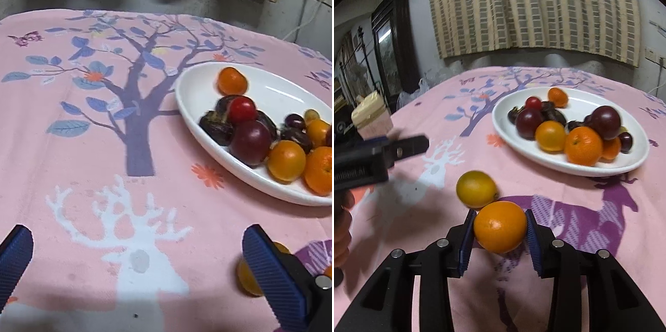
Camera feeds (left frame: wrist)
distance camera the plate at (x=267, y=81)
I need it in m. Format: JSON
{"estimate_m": 0.366}
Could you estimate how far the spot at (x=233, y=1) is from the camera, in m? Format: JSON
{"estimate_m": 0.921}
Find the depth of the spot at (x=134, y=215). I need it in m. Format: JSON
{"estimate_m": 0.190}
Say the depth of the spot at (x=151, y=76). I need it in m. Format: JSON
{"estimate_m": 0.341}
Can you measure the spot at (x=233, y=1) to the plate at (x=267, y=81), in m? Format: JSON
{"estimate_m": 0.809}
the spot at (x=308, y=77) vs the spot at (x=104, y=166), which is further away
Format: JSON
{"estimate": "spot at (x=308, y=77)"}
